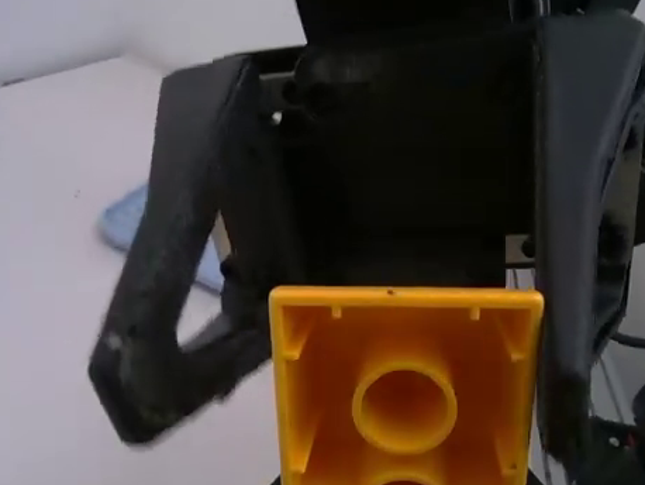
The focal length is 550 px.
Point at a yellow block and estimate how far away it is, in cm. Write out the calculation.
Position in the image: (403, 384)
Endpoints: (282, 458), (527, 458)
Apparent span = 527 - 282 = 245 px
Actual span ~ 3.1 cm
Distance from the camera = focal length * actual span / apparent span = 550 * 3.1 / 245 = 7.0 cm
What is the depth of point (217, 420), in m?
0.404
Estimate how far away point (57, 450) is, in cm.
33.2
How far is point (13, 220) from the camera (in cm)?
46.0
